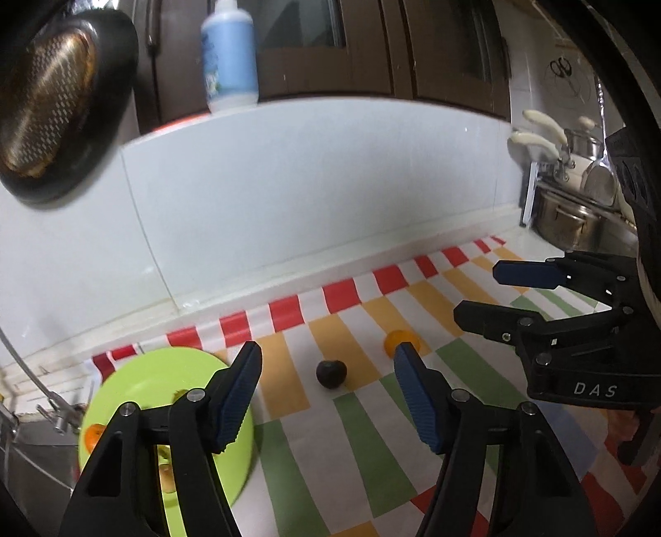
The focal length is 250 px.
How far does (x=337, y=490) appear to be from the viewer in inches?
5.50

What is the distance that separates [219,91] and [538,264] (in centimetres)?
31.7

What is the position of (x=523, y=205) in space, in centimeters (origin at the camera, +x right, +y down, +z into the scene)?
(47.5, -18.2, 46.2)

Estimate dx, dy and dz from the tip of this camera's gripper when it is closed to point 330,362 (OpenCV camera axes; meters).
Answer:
(0.003, 0.039, 0.092)

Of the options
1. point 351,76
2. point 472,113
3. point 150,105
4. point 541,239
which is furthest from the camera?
point 541,239

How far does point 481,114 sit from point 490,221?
0.800 feet

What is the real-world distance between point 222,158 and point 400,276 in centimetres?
27.2

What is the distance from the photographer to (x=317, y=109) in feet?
0.749

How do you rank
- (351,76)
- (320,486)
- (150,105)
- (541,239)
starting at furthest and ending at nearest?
(541,239) > (351,76) > (150,105) > (320,486)

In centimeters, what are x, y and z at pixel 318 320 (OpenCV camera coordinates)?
(-1.1, 4.8, 30.0)

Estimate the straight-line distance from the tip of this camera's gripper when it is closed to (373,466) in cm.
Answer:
11.5

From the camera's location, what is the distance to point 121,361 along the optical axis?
23.7 cm

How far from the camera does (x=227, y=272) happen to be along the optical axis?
11.10 inches

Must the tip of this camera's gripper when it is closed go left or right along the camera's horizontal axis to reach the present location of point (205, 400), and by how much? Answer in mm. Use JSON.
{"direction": "left", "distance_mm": 40}

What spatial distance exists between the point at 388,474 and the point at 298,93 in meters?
0.417

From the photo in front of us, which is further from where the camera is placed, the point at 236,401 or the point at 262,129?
the point at 262,129

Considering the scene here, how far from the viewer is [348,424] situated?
18.8 centimetres

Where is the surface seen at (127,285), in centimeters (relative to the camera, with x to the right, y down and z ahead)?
(-23.5, 0.6, 23.0)

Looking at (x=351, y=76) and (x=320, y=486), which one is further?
(x=351, y=76)

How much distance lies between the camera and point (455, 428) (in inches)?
2.40

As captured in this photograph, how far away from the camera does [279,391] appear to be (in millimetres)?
222

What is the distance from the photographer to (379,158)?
11.29 inches

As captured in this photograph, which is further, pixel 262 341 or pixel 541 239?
pixel 541 239

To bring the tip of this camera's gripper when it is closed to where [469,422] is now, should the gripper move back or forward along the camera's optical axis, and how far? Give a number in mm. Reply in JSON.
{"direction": "back", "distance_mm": 72}

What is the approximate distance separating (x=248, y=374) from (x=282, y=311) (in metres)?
0.209

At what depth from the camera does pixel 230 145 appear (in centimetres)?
21.4

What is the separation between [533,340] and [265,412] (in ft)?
0.697
